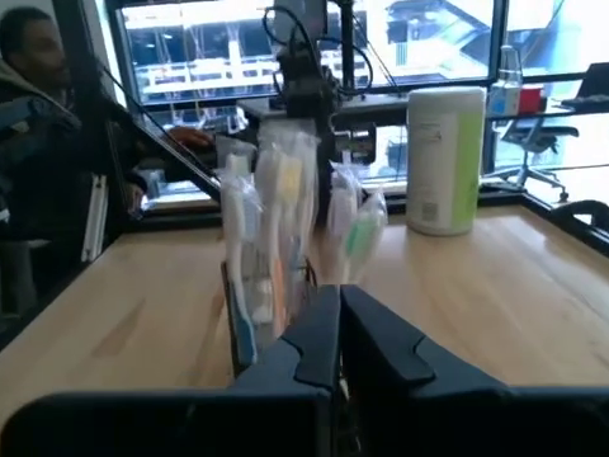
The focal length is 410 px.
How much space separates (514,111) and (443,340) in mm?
2096

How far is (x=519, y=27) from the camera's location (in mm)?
3325

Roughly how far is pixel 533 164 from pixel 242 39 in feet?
8.651

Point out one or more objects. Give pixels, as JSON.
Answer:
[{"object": "person", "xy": [12, 152]}]

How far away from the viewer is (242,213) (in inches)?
9.15

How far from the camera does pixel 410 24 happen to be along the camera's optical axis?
3.248 metres

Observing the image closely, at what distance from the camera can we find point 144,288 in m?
0.539

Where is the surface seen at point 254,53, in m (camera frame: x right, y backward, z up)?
(-0.411, -3.356, 1.432)

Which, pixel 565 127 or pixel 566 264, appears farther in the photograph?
pixel 565 127

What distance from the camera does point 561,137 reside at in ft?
10.511

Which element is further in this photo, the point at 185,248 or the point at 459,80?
the point at 459,80

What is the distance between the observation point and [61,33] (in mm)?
609

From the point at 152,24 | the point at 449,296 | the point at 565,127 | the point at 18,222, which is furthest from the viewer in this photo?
the point at 152,24

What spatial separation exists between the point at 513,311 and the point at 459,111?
279 millimetres

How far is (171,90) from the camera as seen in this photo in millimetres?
3449

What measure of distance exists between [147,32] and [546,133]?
3.206m

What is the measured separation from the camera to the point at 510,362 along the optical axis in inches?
14.27

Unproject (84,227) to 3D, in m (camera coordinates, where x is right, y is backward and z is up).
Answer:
(-0.394, -0.731, 0.001)
